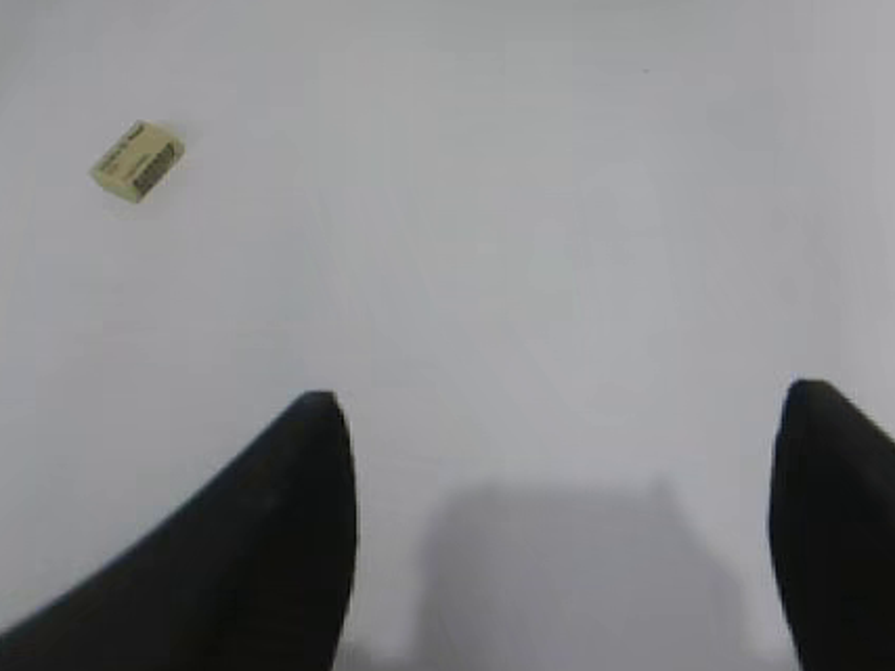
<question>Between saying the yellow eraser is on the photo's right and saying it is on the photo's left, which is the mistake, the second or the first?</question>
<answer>The first</answer>
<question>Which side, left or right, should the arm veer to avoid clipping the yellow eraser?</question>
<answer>Right</answer>
